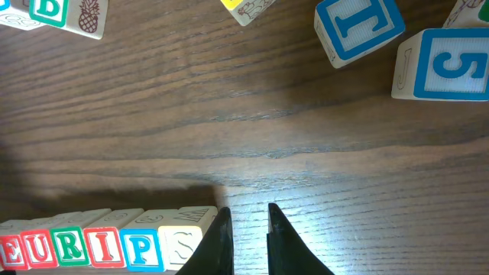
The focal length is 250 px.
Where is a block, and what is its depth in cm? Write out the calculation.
Position in the image: (442, 69)
Edges: (440, 29), (440, 100)
Size in the image = 100 − 29 = 71 px
Real size ≈ 3.0 cm
Depth = focal length × real size / size in the image = 250 × 3.0 / 71 = 10.6 cm
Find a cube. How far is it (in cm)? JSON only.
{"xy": [101, 232], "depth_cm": 16.8}
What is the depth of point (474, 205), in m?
0.138
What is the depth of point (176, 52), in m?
0.169
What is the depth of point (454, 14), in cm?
12.1
